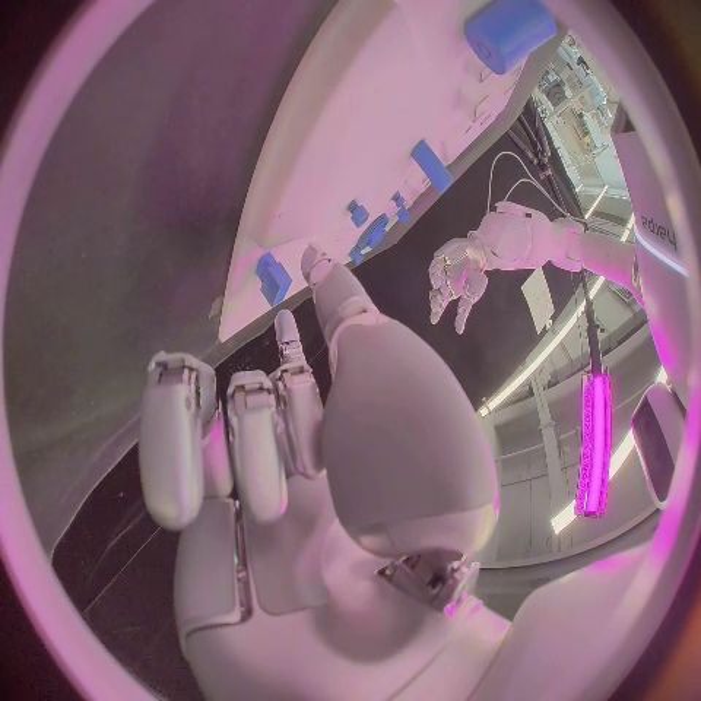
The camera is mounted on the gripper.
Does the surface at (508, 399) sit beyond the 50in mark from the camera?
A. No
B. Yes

B

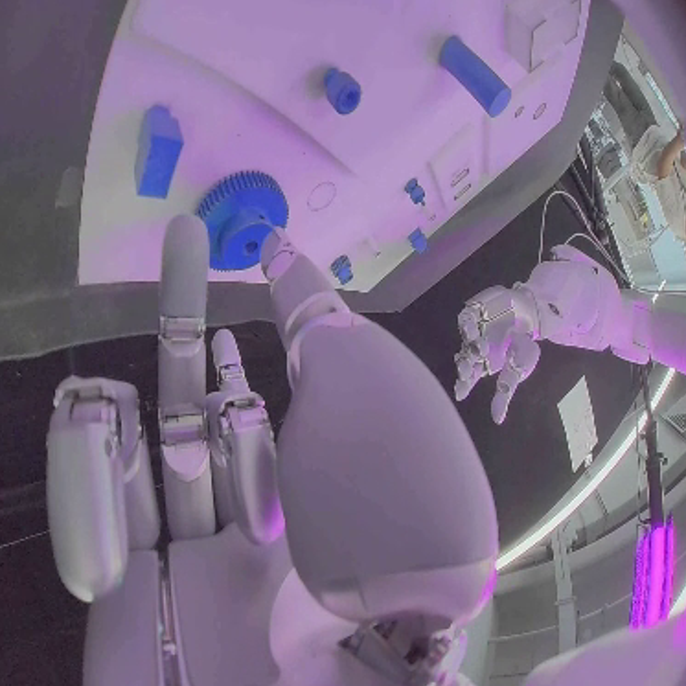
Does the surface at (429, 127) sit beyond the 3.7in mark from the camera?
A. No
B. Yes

B

